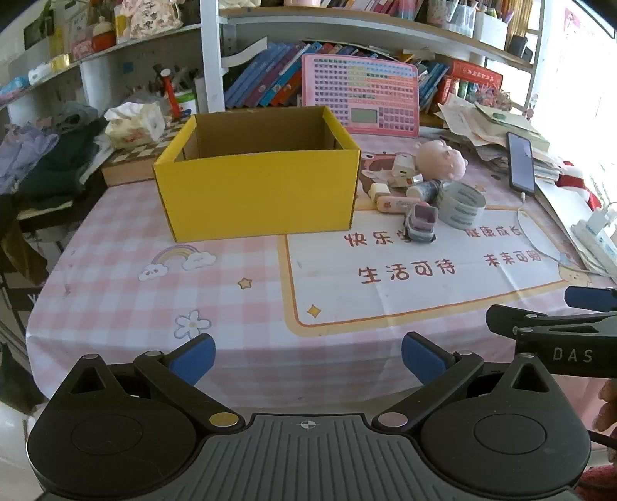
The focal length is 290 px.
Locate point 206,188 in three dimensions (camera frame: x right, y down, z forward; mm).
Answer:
(-120, -91, 313)

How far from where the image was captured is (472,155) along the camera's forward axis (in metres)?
0.654

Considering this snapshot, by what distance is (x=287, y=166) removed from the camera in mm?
309

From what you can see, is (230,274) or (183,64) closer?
(230,274)

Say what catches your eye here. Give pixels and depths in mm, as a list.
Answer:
- open yellow cardboard box (258, 197): 334 mm
- tape roll (461, 204): 382 mm
- purple toy car (420, 222): 358 mm
- pink plush pig (442, 159): 437 mm
- tissue pack (133, 125): 468 mm

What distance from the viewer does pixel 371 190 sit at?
0.442 metres

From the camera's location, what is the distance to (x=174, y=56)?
0.697 metres

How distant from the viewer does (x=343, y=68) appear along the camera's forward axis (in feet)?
1.994

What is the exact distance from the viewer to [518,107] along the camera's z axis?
0.656m

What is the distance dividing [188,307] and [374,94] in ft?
2.204

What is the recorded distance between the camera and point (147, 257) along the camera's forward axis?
344 mm

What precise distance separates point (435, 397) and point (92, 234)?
512mm

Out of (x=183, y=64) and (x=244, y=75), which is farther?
(x=183, y=64)

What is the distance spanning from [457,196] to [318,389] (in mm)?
390

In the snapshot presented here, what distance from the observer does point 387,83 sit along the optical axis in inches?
24.84

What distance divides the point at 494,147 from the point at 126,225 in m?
0.803

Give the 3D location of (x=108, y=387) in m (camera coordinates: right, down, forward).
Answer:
(-0.058, 0.035, 0.063)

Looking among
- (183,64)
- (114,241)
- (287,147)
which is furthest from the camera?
(183,64)
